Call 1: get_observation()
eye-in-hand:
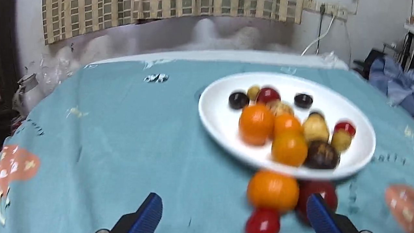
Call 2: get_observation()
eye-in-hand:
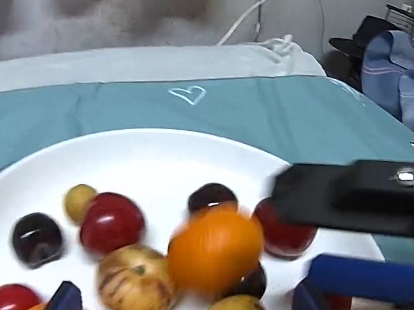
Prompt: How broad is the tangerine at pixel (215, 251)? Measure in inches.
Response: I'd put it at 1.9 in.

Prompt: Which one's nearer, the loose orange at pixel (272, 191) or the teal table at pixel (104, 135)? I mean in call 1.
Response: The loose orange is closer to the camera.

